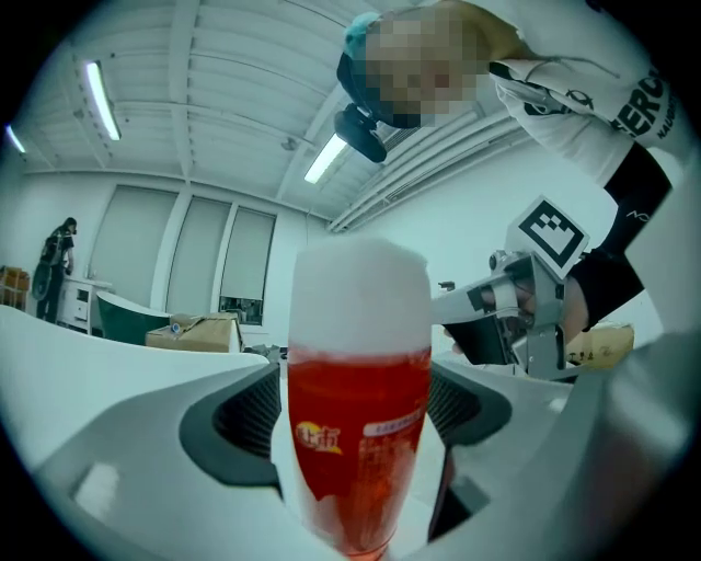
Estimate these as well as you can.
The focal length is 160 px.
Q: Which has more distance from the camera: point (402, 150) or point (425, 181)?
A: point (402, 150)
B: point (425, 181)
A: B
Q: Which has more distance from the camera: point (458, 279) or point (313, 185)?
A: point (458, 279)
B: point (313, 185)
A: B
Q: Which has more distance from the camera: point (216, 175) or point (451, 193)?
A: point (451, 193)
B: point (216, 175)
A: B
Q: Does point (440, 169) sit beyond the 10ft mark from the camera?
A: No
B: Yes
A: A
